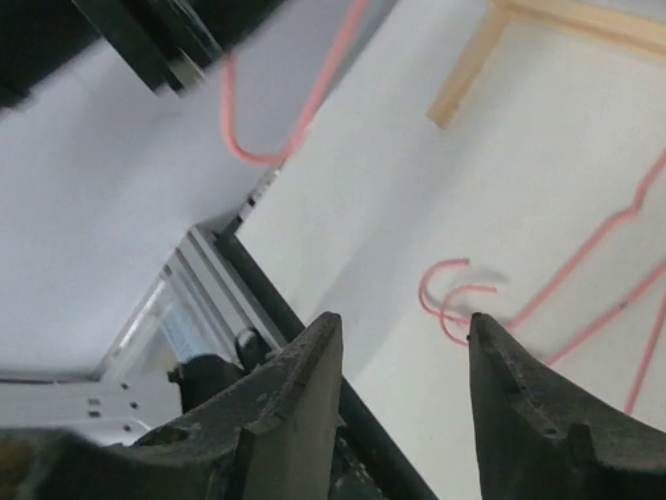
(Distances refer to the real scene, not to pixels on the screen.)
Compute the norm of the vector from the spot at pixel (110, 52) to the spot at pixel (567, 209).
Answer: 0.492 m
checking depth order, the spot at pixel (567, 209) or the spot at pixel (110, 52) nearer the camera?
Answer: the spot at pixel (567, 209)
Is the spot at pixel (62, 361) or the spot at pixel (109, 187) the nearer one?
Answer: the spot at pixel (109, 187)
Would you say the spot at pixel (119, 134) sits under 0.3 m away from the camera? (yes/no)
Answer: no
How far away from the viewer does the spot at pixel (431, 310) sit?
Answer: 0.539 m
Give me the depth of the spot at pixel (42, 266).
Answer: 0.741 m
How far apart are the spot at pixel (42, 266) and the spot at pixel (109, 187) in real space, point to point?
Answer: 0.128 m
